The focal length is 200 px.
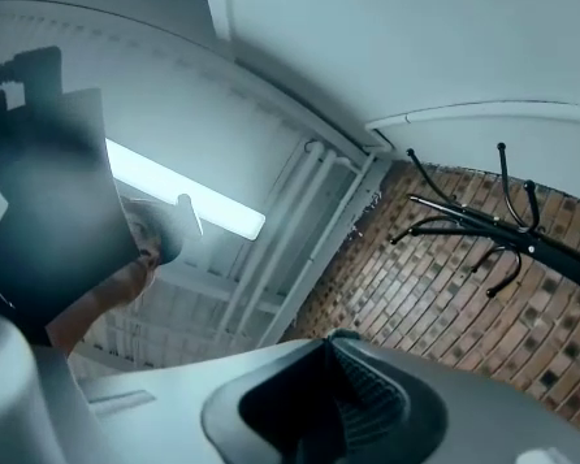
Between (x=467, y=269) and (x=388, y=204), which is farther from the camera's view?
(x=388, y=204)

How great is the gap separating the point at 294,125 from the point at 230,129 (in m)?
0.487

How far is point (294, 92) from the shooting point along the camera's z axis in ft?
3.998

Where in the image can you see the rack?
(537,254)

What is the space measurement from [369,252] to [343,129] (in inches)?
37.14

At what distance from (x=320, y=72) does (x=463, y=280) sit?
3.724 ft

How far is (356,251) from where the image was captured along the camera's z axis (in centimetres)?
122.9

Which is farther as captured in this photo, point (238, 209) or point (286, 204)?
point (286, 204)

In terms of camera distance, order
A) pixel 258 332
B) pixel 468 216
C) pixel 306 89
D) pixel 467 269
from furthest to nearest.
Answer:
pixel 258 332, pixel 306 89, pixel 467 269, pixel 468 216

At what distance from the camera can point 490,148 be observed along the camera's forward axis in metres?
0.474

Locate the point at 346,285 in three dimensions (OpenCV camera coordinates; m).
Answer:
(0.352, 0.340, 1.179)

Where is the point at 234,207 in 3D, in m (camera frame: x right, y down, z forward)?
(-0.336, -0.149, 1.202)

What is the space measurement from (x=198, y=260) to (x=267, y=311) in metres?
0.789

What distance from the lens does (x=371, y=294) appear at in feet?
3.176

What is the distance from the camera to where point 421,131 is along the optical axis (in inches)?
29.00

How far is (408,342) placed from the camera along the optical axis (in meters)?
0.659

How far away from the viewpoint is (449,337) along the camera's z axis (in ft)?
1.708

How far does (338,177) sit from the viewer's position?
1690 mm
